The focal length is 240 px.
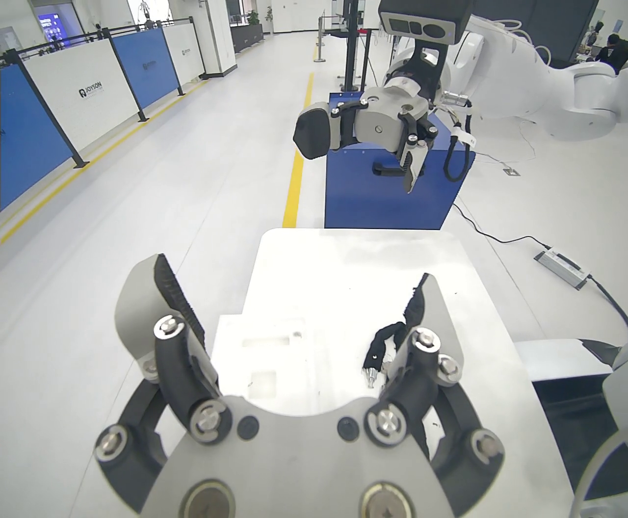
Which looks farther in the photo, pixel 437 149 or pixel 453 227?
pixel 453 227

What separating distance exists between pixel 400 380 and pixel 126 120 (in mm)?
4622

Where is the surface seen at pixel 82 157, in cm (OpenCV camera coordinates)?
(-261.2, -126.8, 263.6)

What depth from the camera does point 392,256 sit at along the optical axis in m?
0.664

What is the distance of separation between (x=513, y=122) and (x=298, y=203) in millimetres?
3229

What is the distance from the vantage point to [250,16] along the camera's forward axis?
5436mm

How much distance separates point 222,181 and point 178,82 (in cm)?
368.0

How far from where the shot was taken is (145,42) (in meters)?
3.294

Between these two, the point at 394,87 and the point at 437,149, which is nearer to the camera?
the point at 394,87

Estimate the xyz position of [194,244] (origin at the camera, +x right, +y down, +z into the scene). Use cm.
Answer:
(-73.7, -13.1, 162.0)

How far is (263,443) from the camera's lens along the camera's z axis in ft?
0.176

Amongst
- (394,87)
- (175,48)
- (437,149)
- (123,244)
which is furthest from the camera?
(175,48)

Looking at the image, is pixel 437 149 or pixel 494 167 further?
pixel 494 167

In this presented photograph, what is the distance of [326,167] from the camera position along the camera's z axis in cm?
68.7

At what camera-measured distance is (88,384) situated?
1.026m

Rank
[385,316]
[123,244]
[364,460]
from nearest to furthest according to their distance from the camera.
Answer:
[364,460] → [385,316] → [123,244]

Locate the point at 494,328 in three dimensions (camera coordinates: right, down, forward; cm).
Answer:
(43.0, 14.5, 50.1)

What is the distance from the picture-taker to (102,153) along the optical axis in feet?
9.125

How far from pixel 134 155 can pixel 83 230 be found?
4.462ft

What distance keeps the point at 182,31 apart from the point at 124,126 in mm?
2542

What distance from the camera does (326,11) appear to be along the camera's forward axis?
559.6 centimetres

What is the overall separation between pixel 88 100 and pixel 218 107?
170.5cm

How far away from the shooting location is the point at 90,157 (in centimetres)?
269.7
